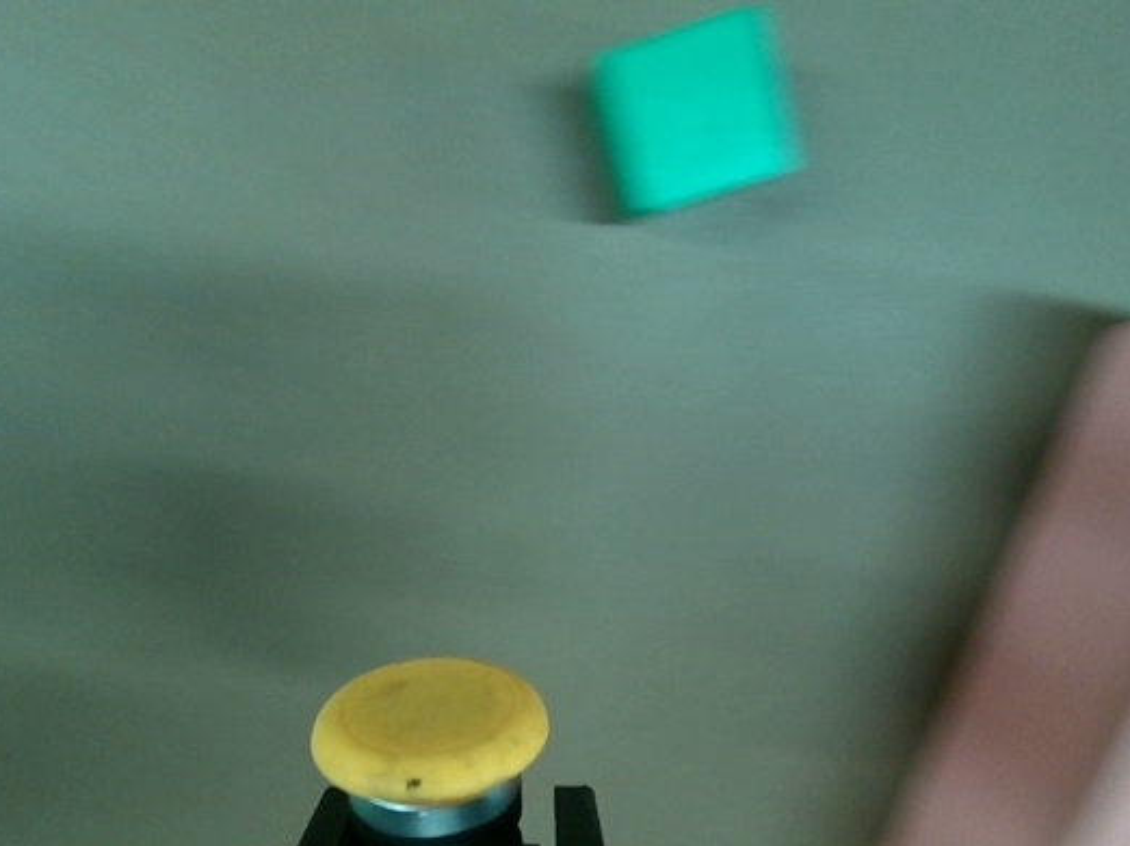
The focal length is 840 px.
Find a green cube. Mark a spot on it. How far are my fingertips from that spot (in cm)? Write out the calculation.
Where the fingertips would meet: pixel (458, 827), depth ≈ 16.4 cm
Green cube: pixel (693, 109), depth ≈ 25.4 cm
Ahead = object depth − fingertip depth = 25.4 − 16.4 = 9.0 cm
Right of the fingertips ≈ 6.6 cm
Down from the fingertips ≈ -18.6 cm
Total distance = √(ahead² + right² + down²) = √(9.0² + 6.6² + (-18.6)²) = 21.7 cm
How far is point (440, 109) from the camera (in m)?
0.30
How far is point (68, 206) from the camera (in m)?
0.30
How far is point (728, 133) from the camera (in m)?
0.26
